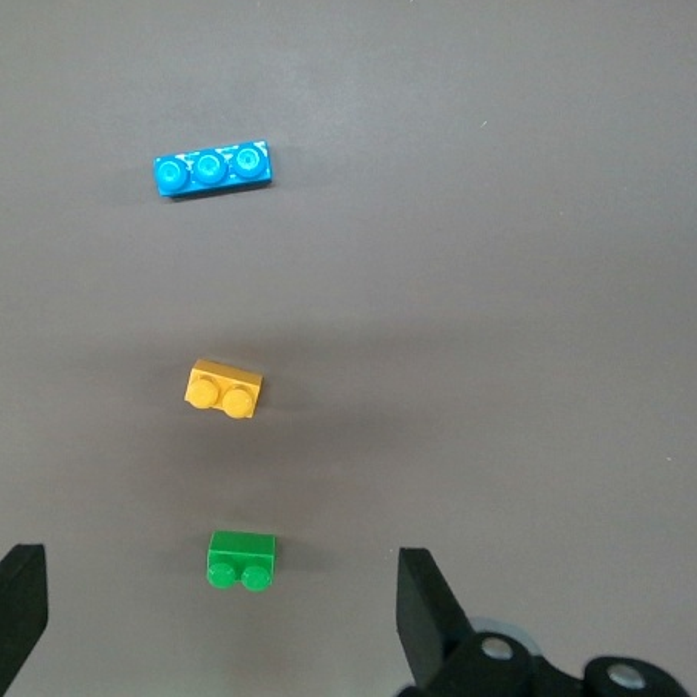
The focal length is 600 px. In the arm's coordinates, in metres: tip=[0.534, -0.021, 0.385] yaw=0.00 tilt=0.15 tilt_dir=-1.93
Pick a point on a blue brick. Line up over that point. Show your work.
Blue brick: at (235, 166)
Spot straight below the gripper: (273, 306)
Error right in the picture ~ -0.027 m
Error up in the picture ~ 0.122 m
Picture right, in the arm's axes = (cos(yaw), sin(yaw)) = (cos(0.00), sin(0.00)) = (1.000, 0.000)
Picture up, in the arm's axes = (-sin(yaw), cos(yaw)) = (0.000, 1.000)
Move = error right * picture right + error up * picture up = -0.027 * (1.000, 0.000) + 0.122 * (0.000, 1.000) = (-0.027, 0.122) m
Target = tip + move = (0.534, -0.021) + (-0.027, 0.122) = (0.507, 0.101) m
Distance to move = sqrt((-0.027)**2 + 0.122**2) = 0.125 m
Lined up to begin with (within 0.02 m)? 0.125 >= 0.02, so no
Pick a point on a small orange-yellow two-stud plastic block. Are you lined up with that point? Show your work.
Small orange-yellow two-stud plastic block: at (224, 389)
Spot straight below the gripper: (273, 306)
Error right in the picture ~ -0.042 m
Error up in the picture ~ -0.065 m
Picture right, in the arm's axes = (cos(yaw), sin(yaw)) = (cos(0.00), sin(0.00)) = (1.000, 0.000)
Picture up, in the arm's axes = (-sin(yaw), cos(yaw)) = (0.000, 1.000)
Move = error right * picture right + error up * picture up = -0.042 * (1.000, 0.000) + (-0.065) * (0.000, 1.000) = (-0.042, -0.065) m
Target = tip + move = (0.534, -0.021) + (-0.042, -0.065) = (0.492, -0.086) m
Distance to move = sqrt((-0.042)**2 + (-0.065)**2) = 0.077 m
Lined up (within 0.02 m)? 0.077 >= 0.02, so no
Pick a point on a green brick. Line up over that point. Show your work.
Green brick: at (238, 558)
Spot straight below the gripper: (273, 306)
Error right in the picture ~ -0.034 m
Error up in the picture ~ -0.232 m
Picture right, in the arm's axes = (cos(yaw), sin(yaw)) = (cos(0.00), sin(0.00)) = (1.000, 0.000)
Picture up, in the arm's axes = (-sin(yaw), cos(yaw)) = (0.000, 1.000)
Move = error right * picture right + error up * picture up = -0.034 * (1.000, 0.000) + (-0.232) * (0.000, 1.000) = (-0.034, -0.232) m
Target = tip + move = (0.534, -0.021) + (-0.034, -0.232) = (0.500, -0.253) m
Distance to move = sqrt((-0.034)**2 + (-0.232)**2) = 0.234 m
Lined up to begin with (within 0.02 m)? 0.234 >= 0.02, so no
